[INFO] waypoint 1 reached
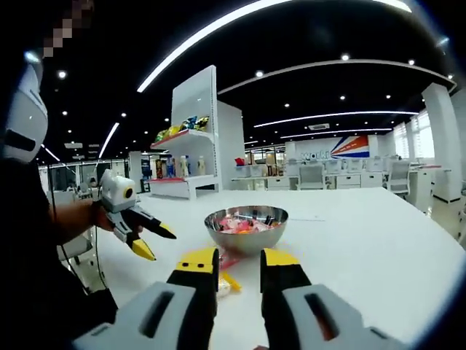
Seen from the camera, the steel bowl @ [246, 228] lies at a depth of 14.8 in.
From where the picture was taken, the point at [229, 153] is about 132.7 in away.
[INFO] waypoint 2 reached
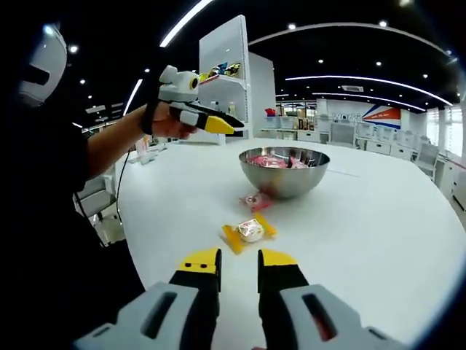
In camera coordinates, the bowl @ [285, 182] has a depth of 9.9 in.
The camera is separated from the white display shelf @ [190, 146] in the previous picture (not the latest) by 57.0 in.
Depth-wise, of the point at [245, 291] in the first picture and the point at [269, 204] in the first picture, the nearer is the point at [245, 291] in the first picture.
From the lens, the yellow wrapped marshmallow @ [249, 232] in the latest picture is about 8.1 in away.
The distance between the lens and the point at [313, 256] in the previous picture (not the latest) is 11.1 in.
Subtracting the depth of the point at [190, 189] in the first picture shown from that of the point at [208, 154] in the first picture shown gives 11.0 in.
